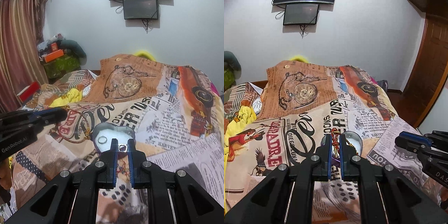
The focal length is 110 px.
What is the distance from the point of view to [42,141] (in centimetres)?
28.7

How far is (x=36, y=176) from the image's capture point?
20.1 cm

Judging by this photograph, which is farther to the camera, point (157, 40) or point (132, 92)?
point (157, 40)

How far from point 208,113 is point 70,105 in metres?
0.682

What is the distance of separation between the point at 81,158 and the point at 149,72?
54.5cm

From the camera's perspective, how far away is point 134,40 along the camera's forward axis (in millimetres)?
1179

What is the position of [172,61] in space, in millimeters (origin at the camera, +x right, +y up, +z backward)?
(733, 629, -1138)

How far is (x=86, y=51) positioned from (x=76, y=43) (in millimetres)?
225

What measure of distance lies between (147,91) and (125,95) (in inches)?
4.72

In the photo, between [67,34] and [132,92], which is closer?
[132,92]

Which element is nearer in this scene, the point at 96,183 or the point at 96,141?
the point at 96,183

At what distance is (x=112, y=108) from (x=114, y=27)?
1.301 metres

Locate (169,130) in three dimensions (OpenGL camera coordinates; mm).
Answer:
(156, -50, -271)

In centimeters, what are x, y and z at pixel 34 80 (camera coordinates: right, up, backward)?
(-125.8, 51.6, -145.8)

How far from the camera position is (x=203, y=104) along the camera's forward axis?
1.432 ft

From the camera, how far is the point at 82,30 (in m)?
1.309

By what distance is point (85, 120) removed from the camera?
0.356 metres

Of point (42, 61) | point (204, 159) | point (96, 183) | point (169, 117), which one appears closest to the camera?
point (96, 183)

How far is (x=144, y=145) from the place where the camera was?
255 millimetres

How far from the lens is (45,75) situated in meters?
1.568

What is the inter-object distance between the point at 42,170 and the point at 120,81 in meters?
0.545

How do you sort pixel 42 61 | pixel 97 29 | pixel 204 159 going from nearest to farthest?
1. pixel 204 159
2. pixel 97 29
3. pixel 42 61

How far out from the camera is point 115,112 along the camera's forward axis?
0.383m
